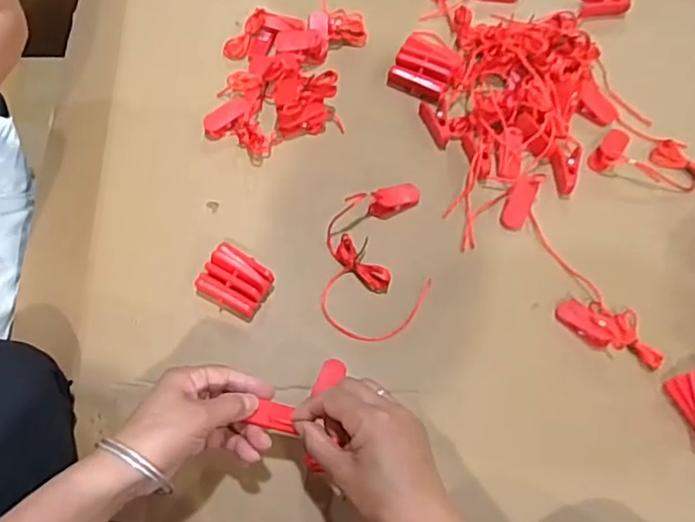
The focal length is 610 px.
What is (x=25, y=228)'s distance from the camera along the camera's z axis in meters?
0.649

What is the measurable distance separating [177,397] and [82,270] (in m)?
0.225

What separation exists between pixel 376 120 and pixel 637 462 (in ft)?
1.264

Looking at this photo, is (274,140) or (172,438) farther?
(274,140)

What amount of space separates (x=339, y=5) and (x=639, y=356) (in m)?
0.464

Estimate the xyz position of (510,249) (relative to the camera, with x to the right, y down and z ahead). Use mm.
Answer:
(144, -9, 608)

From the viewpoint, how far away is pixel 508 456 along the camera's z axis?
0.544 m

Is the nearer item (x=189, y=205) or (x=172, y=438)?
(x=172, y=438)

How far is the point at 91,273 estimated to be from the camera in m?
0.561

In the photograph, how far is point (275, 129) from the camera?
0.630m

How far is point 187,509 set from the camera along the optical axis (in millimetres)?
495

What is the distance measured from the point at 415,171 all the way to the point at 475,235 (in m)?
0.085

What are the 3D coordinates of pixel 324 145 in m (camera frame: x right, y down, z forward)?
(-0.028, -0.117, 0.633)

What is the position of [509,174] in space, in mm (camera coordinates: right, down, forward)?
(148, -82, 629)

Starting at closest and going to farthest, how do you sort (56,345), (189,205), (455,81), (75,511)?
(75,511) < (56,345) < (189,205) < (455,81)

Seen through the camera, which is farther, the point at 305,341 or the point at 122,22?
the point at 122,22

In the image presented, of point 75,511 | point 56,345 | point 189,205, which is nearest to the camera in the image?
point 75,511

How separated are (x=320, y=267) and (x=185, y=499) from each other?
0.780 feet

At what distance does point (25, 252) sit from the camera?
0.628m

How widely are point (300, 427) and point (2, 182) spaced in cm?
47.3

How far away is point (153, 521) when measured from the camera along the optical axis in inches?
19.41

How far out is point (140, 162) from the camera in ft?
1.993

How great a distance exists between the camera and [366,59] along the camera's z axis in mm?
679
